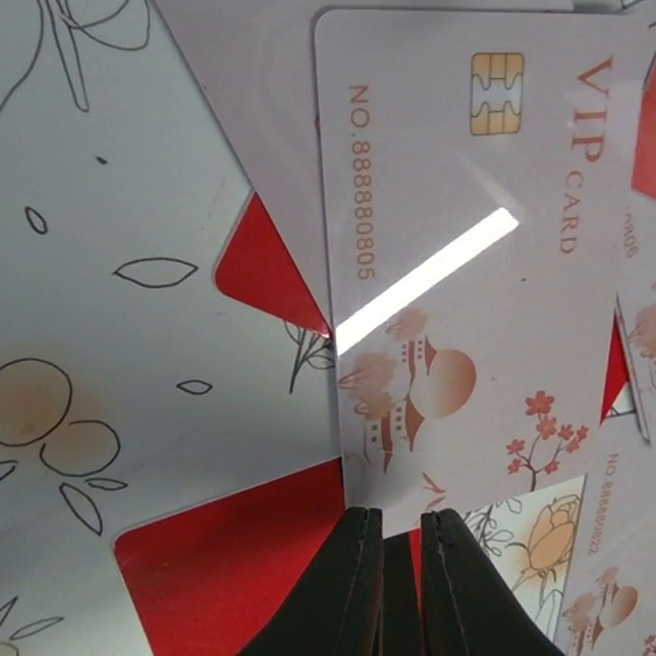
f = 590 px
please estimate depth for the red card at x=256, y=272
(in centimeters) A rough figure will do. Digits only.
8
Relative to my fingertips, how far to the side is the white card at x=481, y=119? (in centimeters) A rough figure will do. Digits only. Use signs: + is left.
-1
Horizontal alignment with the red card at x=256, y=272 requires moving which way, left or right?
left
What's the camera depth reading for the white card at x=481, y=119? (in centimeters) A rough figure will do. Digits only.
9
